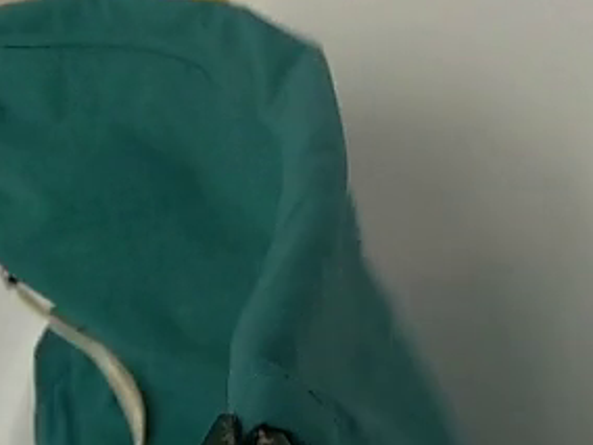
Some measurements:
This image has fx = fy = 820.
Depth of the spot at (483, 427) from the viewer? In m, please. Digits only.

0.417

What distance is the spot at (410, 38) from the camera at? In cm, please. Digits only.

57.2

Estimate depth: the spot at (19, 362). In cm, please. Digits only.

77.0

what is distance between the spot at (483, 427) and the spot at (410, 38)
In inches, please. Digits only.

10.8

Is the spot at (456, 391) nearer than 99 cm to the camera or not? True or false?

true

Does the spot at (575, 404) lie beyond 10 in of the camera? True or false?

true

